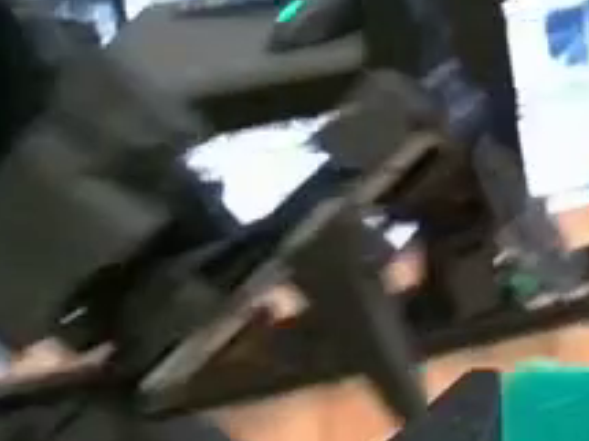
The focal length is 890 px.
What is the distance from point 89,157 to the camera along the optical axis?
234mm

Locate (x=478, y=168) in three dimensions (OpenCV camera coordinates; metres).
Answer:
(0.114, -0.033, 0.544)

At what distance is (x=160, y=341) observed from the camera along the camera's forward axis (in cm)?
26.8

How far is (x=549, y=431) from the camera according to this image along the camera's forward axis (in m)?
0.099

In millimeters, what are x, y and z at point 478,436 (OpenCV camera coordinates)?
(18, 21, 83)

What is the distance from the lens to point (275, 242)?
26.4cm

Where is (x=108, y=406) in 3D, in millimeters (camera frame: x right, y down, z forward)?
(-50, 52, 264)

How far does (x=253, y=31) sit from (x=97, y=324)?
756mm

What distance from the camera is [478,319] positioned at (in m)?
0.569

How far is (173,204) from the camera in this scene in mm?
250

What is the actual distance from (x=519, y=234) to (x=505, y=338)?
2.72 inches

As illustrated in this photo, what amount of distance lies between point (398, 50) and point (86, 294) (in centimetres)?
28.9

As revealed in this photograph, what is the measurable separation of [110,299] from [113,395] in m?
0.028

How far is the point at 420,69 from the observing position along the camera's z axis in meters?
0.500

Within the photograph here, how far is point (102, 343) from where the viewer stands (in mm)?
268

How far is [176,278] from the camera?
10.38 inches
